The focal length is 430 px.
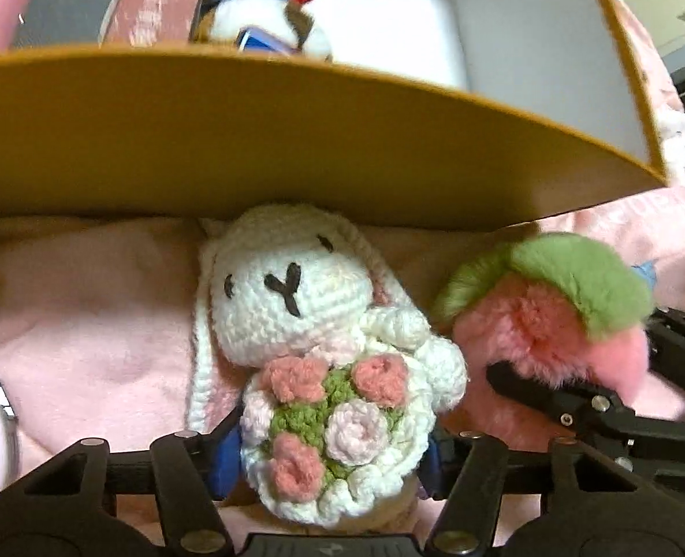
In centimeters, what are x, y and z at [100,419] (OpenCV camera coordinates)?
(-8.8, 5.0, 13.3)

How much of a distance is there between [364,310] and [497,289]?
0.060 metres

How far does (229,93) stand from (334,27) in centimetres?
16.2

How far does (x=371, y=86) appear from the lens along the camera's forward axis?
0.075 m

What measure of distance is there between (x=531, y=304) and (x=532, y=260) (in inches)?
0.63

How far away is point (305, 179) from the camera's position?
4.81 inches

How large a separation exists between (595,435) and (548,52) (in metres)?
0.178

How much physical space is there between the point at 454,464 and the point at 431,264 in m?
0.109

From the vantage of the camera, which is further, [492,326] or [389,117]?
[492,326]

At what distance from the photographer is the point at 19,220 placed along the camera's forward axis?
0.396ft

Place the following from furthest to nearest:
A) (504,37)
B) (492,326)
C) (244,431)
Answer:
(504,37) → (492,326) → (244,431)

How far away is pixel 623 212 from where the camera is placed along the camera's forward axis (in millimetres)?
198

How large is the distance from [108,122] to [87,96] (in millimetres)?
11

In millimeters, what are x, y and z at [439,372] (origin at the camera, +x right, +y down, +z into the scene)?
(30, 29, 129)

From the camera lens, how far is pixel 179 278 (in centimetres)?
15.0

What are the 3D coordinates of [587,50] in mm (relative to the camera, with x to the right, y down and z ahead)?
(113, -108, 157)

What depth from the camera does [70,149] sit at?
0.269 ft

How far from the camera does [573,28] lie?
16.2 centimetres

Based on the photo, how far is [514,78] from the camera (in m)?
0.204

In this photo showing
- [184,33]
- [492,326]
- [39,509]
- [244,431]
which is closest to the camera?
[39,509]

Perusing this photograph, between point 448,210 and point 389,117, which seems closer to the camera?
point 389,117

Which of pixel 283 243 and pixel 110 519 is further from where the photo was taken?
pixel 283 243

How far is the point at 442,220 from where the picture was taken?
178 mm
